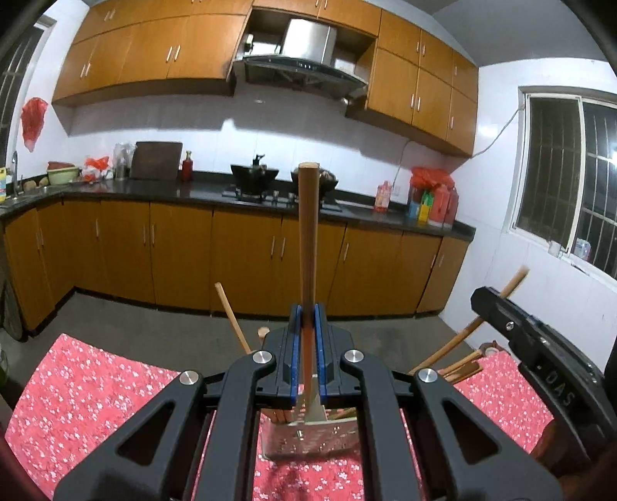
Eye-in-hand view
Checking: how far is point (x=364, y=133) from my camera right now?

~69 inches.

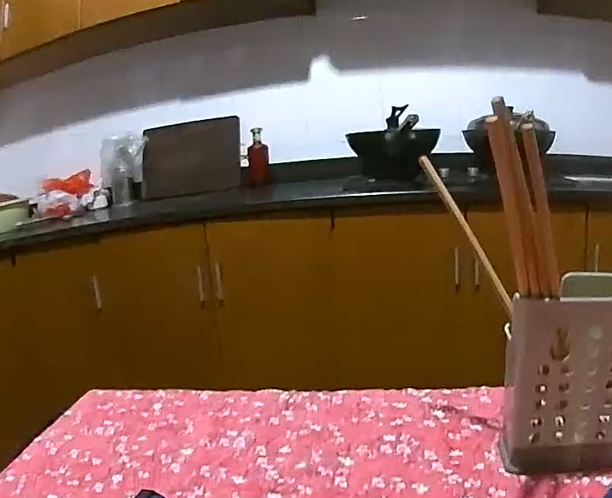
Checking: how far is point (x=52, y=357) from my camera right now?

~66 inches.

